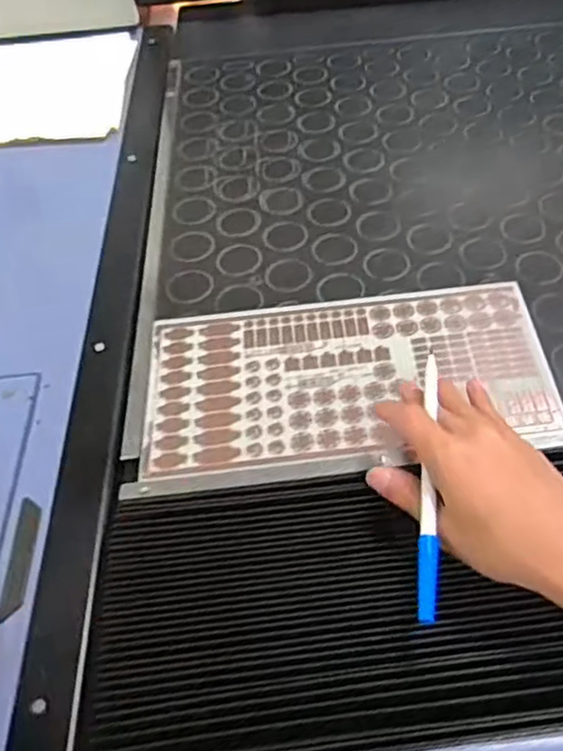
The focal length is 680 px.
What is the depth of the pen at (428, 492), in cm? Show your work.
Edge pixels: (430, 353), (428, 626)
Real span across the view ≈ 16.5 cm
Span in pixels = √((430 − 428)² + (626 − 353)²) = 273 px
Distance from the camera = focal length × real span / span in pixels = 680 × 16.5 / 273 = 41.1 cm
